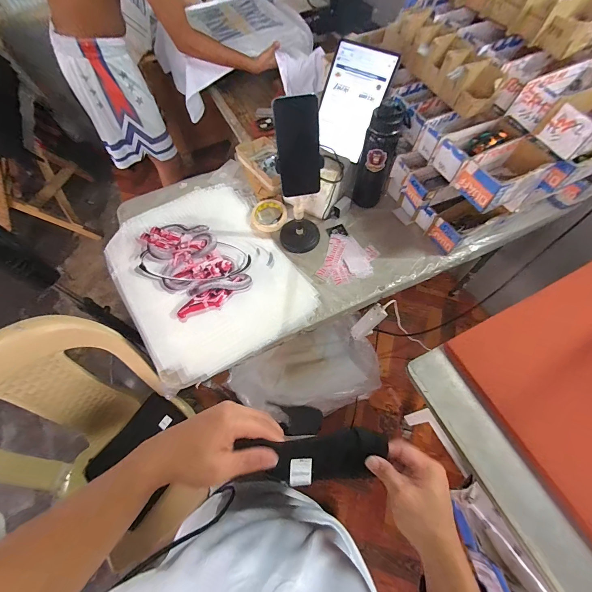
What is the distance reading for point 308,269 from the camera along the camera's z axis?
0.795 metres

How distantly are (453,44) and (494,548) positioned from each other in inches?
51.99

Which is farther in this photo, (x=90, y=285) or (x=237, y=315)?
(x=90, y=285)

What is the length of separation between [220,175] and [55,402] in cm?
78.8

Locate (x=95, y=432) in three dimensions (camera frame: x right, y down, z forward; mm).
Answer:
(-614, 418, 925)

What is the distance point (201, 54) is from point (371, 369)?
4.259 ft

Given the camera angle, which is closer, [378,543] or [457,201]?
[457,201]

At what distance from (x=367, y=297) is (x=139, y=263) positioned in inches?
23.67

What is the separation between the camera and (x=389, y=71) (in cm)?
72.4

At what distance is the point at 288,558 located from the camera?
1.032ft

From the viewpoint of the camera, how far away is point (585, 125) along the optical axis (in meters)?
0.560

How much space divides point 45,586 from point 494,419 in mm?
603

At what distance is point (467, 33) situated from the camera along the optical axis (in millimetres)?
692

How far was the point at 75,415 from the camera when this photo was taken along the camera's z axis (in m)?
0.842

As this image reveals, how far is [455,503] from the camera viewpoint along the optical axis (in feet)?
3.113

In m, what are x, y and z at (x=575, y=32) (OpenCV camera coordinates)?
(0.540, -0.509, 0.583)

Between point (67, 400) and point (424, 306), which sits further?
point (424, 306)

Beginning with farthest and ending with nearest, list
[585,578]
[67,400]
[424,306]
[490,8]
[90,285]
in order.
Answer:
[90,285] → [424,306] → [67,400] → [490,8] → [585,578]

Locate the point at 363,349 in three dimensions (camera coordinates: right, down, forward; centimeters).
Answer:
(24.9, 19.5, 110.7)

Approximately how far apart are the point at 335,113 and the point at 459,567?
936 millimetres

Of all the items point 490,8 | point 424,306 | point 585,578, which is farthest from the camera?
point 424,306

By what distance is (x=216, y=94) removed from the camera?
4.056ft

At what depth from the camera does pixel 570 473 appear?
0.479m
